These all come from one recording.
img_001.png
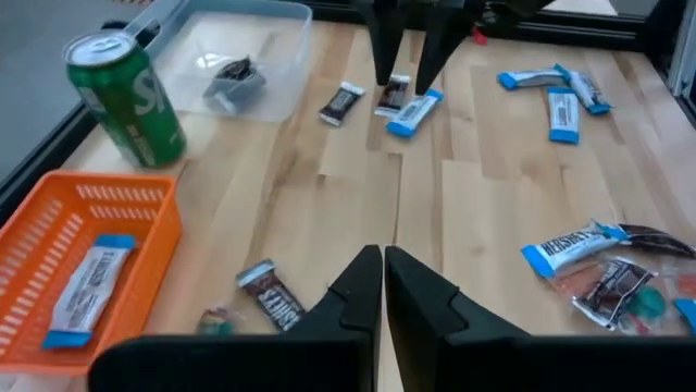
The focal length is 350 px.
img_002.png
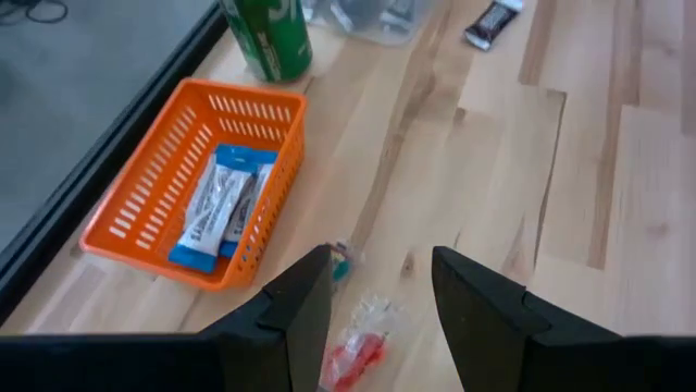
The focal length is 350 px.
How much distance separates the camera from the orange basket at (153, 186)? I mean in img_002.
Estimated at 27.2cm.

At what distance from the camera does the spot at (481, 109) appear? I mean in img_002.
The spot at (481, 109) sits about 31.2cm away.

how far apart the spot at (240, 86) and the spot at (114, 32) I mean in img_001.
Roughly 13.2cm.

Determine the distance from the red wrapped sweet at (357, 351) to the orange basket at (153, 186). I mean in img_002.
Somewhere around 19.6cm.

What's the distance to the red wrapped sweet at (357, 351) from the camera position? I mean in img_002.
Looks like 22.8cm.

